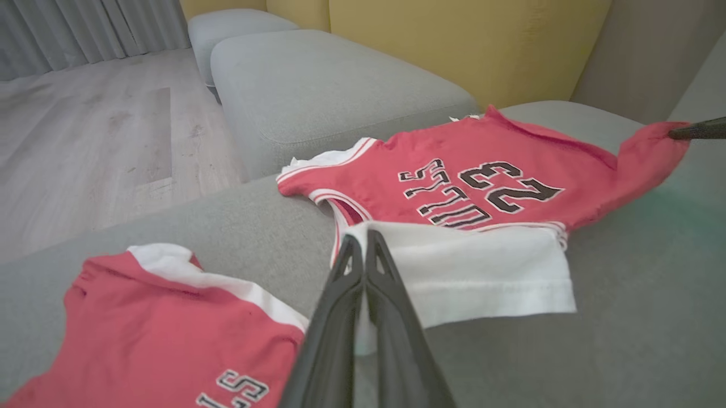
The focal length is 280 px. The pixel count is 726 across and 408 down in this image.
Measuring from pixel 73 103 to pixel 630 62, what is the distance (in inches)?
106.93

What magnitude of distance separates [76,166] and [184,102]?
686mm

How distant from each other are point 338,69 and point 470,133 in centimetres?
46.9

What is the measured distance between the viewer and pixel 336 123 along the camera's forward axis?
561 millimetres

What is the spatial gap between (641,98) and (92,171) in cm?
185.4

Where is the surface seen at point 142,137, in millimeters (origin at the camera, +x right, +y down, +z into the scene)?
(-1034, -368, 1260)

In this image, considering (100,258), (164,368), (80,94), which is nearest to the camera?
(164,368)

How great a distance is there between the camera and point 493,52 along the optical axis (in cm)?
66.7

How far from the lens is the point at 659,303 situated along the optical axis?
220 mm

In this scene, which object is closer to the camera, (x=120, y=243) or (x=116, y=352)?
(x=116, y=352)

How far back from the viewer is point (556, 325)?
0.21 metres

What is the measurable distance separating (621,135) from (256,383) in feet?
2.00

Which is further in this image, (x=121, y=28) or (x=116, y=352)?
(x=121, y=28)

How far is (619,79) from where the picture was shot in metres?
0.71

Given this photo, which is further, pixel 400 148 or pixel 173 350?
pixel 400 148

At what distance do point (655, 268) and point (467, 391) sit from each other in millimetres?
223

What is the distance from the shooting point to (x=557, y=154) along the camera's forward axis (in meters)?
0.36

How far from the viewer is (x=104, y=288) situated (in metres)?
0.19

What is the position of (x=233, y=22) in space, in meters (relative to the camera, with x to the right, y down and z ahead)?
(-0.727, -1.084, 1.508)

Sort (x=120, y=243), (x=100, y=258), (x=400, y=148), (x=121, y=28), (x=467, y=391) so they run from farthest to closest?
(x=121, y=28) > (x=400, y=148) > (x=120, y=243) > (x=100, y=258) > (x=467, y=391)

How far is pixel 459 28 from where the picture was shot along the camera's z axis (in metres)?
0.73

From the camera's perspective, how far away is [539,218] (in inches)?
10.32

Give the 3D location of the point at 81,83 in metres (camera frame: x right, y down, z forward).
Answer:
(-2.112, -0.998, 1.951)
